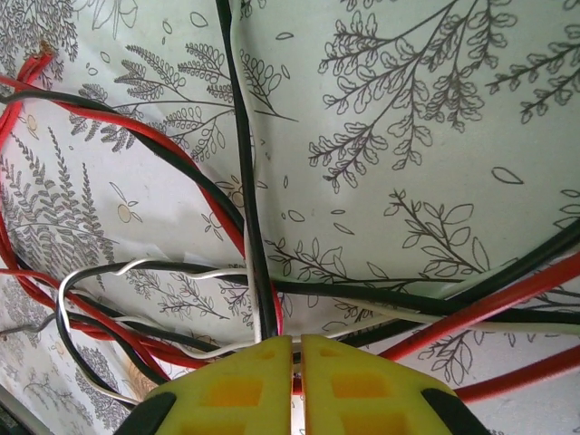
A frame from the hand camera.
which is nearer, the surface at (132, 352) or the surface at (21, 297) The surface at (132, 352).
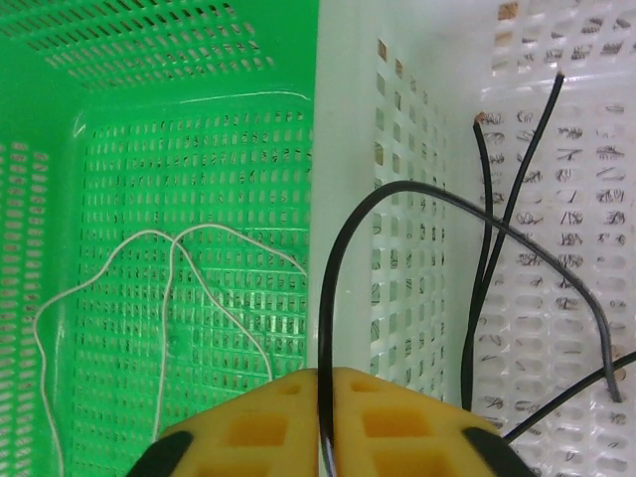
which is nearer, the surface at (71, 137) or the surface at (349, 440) The surface at (349, 440).
